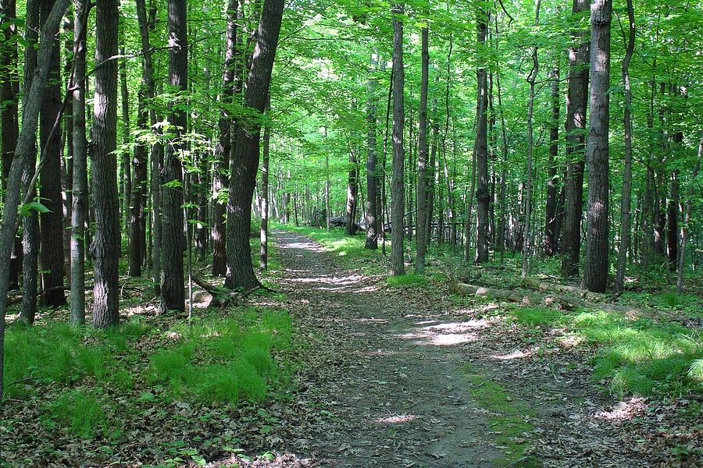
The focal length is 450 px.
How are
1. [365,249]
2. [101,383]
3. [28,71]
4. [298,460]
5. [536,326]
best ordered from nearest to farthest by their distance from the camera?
1. [298,460]
2. [101,383]
3. [28,71]
4. [536,326]
5. [365,249]

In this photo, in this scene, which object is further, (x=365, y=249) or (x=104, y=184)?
(x=365, y=249)

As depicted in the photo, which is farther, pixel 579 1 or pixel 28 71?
pixel 579 1

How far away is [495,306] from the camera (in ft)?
32.0

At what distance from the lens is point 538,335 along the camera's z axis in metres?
7.78

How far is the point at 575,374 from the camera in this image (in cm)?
621

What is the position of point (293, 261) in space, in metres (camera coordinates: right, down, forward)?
(-2.60, 1.24, 20.33)

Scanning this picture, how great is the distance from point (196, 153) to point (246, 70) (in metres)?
4.43

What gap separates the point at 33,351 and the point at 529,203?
1160cm

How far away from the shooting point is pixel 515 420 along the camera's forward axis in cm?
505

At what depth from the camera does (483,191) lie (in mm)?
16844

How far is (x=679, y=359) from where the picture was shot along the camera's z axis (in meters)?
5.41

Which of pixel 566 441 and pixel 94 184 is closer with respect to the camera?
pixel 566 441

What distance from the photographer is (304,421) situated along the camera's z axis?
5000mm

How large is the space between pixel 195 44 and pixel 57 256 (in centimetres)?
664

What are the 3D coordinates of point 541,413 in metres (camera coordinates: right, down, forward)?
(2.16, 2.05, 5.17)

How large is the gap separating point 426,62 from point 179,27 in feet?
24.2

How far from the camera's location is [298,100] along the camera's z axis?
13891 millimetres

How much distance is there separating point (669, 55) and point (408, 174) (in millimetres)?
14838

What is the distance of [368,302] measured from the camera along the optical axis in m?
11.8

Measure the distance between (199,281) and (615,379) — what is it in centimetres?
788

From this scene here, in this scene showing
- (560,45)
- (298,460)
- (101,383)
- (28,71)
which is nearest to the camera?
(298,460)

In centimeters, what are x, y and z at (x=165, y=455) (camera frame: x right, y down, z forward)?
(-159, 190, 390)
